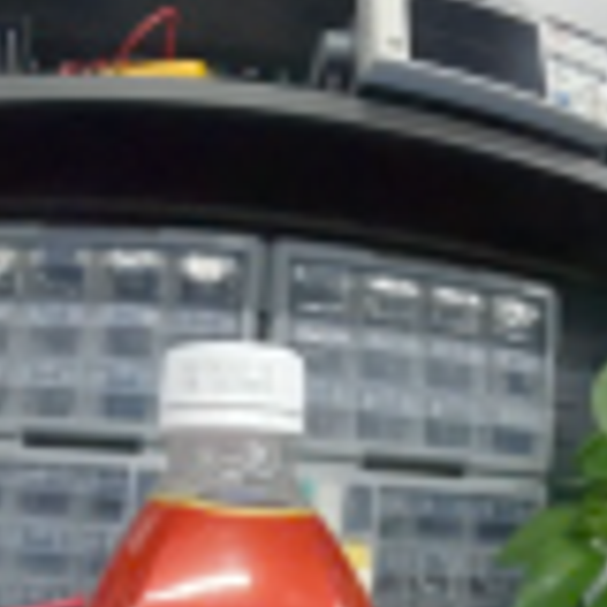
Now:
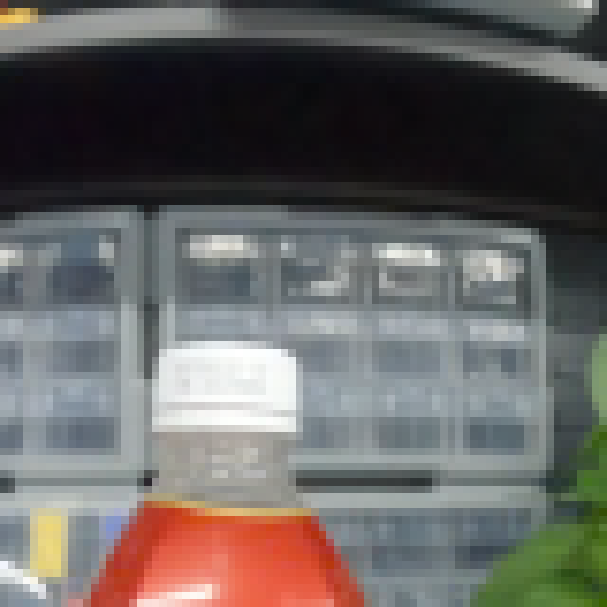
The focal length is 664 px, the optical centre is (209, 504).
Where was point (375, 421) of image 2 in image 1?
[425, 421]
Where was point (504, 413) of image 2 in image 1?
[519, 424]
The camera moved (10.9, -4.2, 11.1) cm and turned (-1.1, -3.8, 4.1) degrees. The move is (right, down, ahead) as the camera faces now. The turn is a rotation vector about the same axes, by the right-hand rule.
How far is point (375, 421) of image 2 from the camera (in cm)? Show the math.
In image 1: (425, 421)
Lens distortion: too large to triangulate
Estimated depth ≈ 43.3 cm
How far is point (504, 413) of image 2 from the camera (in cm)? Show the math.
In image 1: (519, 424)
Lens distortion: too large to triangulate
Estimated depth ≈ 43.1 cm
